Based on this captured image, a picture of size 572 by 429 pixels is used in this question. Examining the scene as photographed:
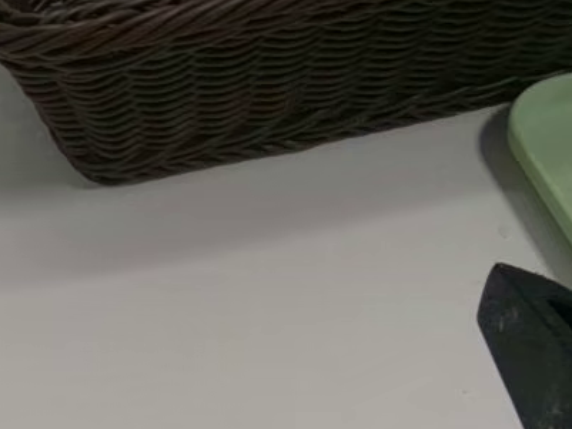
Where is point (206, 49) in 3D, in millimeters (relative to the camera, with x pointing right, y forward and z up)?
(-28, 319, 55)

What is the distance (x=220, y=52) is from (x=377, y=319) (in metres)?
0.107

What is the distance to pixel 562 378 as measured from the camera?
0.110m

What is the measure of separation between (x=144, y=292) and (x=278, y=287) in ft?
0.161

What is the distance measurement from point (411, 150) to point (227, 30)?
0.390 ft

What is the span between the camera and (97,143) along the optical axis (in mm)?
352

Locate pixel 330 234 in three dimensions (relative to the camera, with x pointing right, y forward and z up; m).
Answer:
(0.015, 0.364, -0.008)

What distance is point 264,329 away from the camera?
32.9cm

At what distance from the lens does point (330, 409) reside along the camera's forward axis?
307 mm

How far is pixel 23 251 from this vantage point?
0.354m

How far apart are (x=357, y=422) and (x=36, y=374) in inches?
4.31

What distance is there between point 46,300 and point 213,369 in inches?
2.78

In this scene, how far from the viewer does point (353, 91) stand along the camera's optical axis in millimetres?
377

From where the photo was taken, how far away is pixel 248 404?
30.7 cm

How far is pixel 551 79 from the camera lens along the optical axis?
0.408 metres

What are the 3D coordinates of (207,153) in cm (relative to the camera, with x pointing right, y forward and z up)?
(-3.3, 38.0, 2.5)

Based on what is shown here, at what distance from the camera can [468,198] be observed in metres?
0.380
